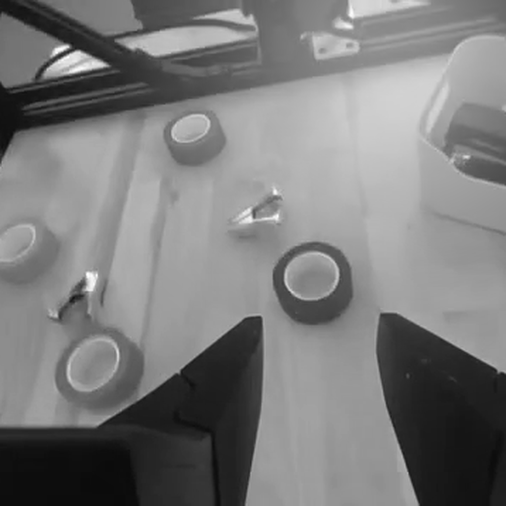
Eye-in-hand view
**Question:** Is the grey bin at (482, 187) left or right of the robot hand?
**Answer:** right

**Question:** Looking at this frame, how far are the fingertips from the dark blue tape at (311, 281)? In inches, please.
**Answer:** 9.8 inches

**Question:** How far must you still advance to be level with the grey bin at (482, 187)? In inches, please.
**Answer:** 9.0 inches

